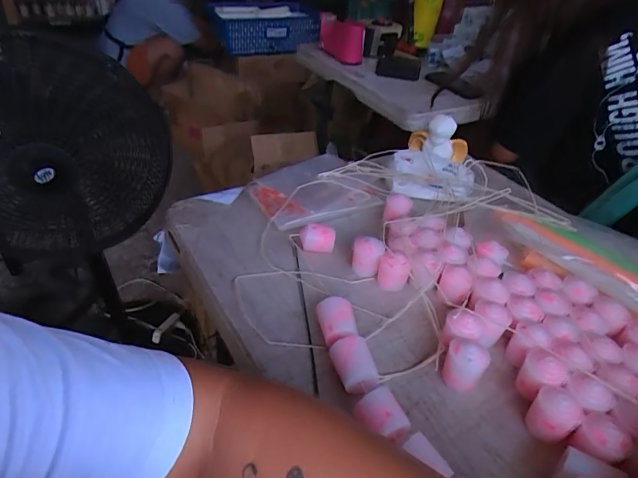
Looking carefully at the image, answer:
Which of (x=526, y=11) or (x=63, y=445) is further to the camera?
(x=526, y=11)

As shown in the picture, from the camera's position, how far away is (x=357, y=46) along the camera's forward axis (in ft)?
4.05

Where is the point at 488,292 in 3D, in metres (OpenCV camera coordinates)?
(0.189, 0.060, 0.479)

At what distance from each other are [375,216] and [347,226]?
48 mm

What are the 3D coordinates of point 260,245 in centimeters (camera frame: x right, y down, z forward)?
(-7.6, 0.9, 55.6)

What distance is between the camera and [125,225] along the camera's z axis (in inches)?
36.44

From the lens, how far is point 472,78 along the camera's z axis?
1307mm

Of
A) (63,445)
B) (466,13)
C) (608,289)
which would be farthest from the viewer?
(466,13)

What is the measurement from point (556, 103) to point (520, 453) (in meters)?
0.94

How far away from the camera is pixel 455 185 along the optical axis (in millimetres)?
685

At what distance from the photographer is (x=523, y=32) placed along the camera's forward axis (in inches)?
42.39

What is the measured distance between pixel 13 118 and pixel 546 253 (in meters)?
0.89

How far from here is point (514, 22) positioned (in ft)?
3.52

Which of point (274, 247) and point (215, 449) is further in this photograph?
point (274, 247)

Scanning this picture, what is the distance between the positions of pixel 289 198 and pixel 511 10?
83.3 centimetres

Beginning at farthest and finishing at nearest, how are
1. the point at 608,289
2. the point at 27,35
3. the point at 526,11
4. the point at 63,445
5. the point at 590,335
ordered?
the point at 526,11 → the point at 27,35 → the point at 608,289 → the point at 590,335 → the point at 63,445

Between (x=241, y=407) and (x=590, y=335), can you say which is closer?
(x=241, y=407)

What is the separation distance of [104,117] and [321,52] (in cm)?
80.6

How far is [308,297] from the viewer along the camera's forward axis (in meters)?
0.50

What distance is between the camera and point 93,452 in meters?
0.19

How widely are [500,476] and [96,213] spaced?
87.2cm

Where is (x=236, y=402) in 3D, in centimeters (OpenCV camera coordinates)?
(-4.9, 9.8, 25.6)

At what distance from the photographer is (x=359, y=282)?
53.2cm
